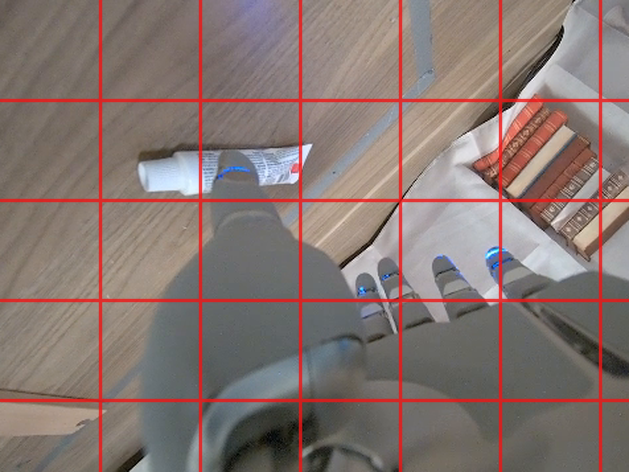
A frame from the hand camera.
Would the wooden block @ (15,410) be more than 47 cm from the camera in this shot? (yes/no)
No
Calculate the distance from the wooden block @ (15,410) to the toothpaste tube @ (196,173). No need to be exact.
~26 cm
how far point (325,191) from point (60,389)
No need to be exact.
~32 cm
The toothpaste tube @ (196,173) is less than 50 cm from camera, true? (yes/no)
Yes
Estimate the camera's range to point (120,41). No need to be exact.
~14 cm
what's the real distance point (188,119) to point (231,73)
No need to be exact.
~4 cm
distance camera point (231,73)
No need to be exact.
~18 cm
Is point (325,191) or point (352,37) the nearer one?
Point (352,37)
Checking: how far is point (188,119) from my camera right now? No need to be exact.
~18 cm
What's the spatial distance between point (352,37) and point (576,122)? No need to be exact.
~41 cm
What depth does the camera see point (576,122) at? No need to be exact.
~40 cm
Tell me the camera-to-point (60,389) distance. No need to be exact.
~31 cm
